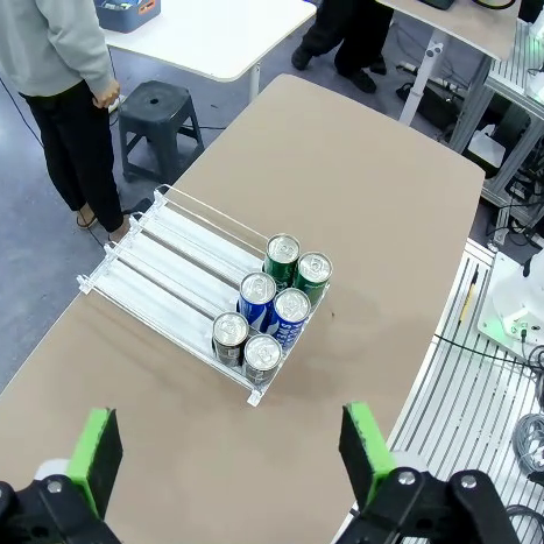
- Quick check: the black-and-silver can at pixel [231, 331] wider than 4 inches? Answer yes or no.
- No
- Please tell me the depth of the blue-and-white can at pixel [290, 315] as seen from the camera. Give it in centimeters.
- Depth: 57.5 centimeters.
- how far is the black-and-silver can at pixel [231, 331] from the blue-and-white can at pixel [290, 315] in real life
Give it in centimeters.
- Just about 8.6 centimeters.
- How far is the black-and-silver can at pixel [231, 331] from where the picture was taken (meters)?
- Somewhere near 0.583 meters.
